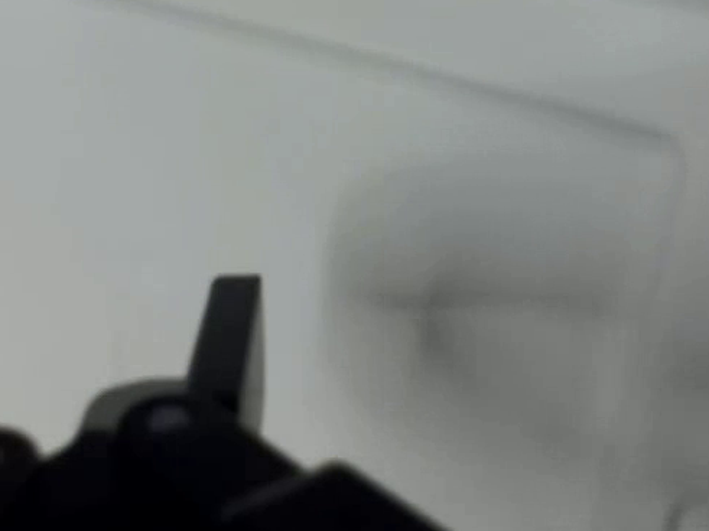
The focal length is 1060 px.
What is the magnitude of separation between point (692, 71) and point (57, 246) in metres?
0.122

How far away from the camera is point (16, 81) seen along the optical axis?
0.201 m

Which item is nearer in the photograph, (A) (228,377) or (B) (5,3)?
(A) (228,377)

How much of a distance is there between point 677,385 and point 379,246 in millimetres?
51

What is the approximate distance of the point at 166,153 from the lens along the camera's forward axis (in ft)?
0.622

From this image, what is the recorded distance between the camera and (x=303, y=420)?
18.9 centimetres

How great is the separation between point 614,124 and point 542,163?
1.2 cm

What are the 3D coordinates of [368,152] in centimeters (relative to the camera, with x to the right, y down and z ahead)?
(0.2, -1.9, 17.2)

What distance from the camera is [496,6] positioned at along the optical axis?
15.6 centimetres

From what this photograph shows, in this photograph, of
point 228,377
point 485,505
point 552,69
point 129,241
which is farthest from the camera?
point 129,241

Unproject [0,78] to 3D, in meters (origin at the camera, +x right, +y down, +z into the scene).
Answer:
(-0.069, -0.036, 0.203)

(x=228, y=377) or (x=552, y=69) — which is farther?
(x=552, y=69)

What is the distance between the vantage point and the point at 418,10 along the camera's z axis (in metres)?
0.162

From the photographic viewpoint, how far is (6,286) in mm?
213

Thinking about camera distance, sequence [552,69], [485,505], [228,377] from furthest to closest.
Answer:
[485,505]
[552,69]
[228,377]

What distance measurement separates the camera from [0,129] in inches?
8.08

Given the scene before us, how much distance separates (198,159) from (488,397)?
6.5 centimetres

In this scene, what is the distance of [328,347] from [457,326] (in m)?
0.024

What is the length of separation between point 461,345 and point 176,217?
5.7 centimetres

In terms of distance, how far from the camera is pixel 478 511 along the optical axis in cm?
17.6

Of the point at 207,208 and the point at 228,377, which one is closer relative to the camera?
the point at 228,377

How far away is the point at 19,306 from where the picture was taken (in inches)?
8.36

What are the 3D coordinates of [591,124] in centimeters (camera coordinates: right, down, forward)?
(3.5, -2.1, 15.4)
